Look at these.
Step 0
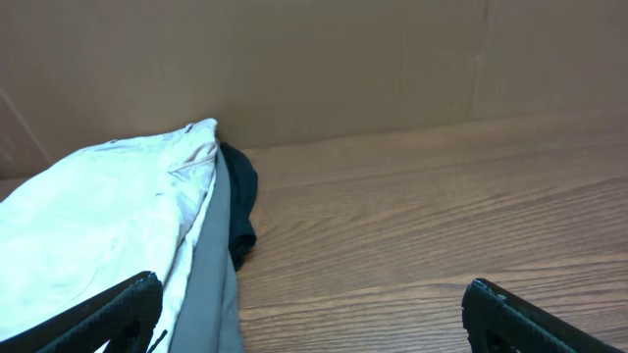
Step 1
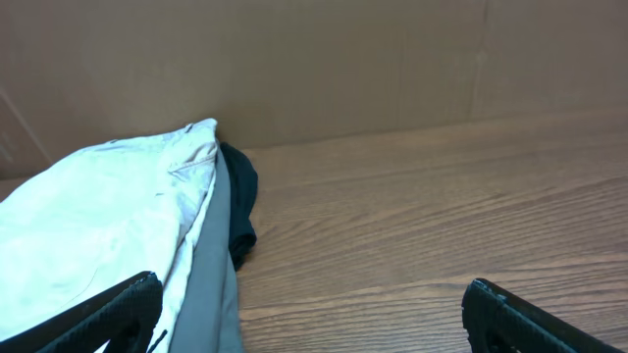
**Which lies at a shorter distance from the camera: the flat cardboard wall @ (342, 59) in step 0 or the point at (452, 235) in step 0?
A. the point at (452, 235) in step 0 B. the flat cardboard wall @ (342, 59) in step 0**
A

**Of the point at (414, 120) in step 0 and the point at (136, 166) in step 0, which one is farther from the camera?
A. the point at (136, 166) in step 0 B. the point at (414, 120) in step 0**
B

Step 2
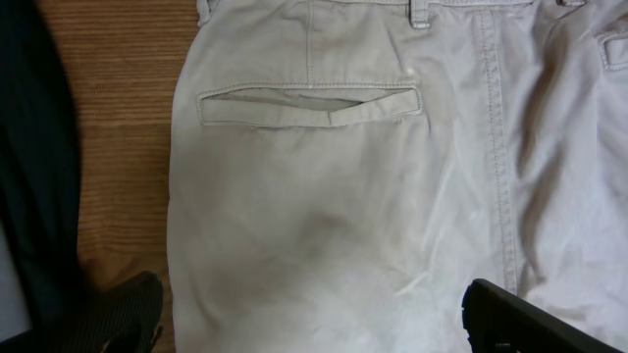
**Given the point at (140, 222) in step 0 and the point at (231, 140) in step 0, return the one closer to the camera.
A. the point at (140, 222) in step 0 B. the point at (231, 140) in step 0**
A

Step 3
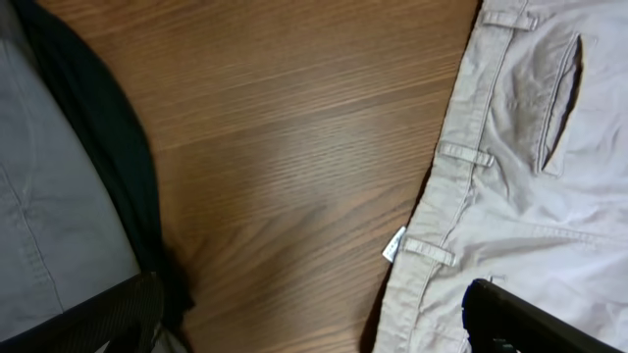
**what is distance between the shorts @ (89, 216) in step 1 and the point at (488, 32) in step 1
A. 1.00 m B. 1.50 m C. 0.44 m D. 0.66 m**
D

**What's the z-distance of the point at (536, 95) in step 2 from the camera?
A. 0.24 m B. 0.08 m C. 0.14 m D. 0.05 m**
A

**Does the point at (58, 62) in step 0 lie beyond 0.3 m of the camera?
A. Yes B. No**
A

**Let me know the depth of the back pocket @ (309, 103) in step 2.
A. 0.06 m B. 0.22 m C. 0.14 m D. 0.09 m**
B

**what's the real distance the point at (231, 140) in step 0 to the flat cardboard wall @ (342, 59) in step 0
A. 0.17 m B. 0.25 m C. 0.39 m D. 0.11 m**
B

